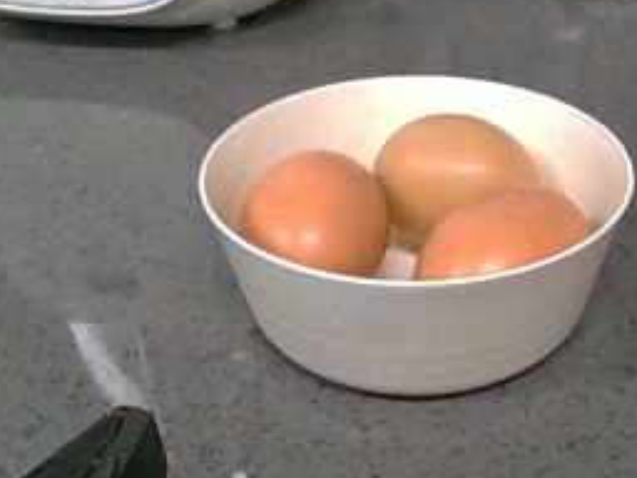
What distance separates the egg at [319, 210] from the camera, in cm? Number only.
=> 26.8
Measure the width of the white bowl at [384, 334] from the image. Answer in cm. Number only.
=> 9.7
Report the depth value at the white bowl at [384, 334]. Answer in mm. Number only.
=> 241
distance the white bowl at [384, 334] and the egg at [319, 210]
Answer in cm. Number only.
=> 4.6
